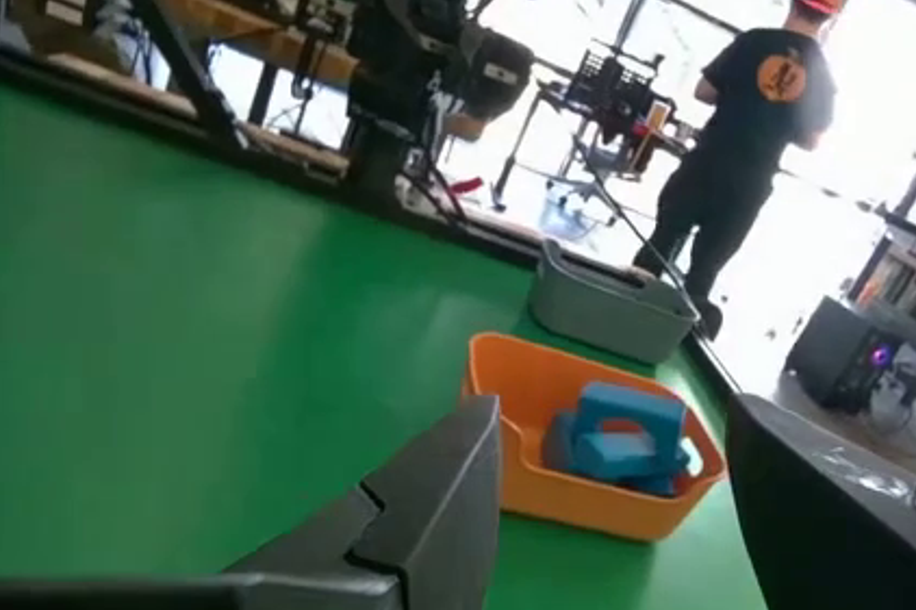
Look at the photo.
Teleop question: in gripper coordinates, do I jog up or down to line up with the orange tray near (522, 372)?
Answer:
down
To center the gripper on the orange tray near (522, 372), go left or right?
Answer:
left
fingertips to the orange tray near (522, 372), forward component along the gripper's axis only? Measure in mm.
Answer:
approximately 303 mm
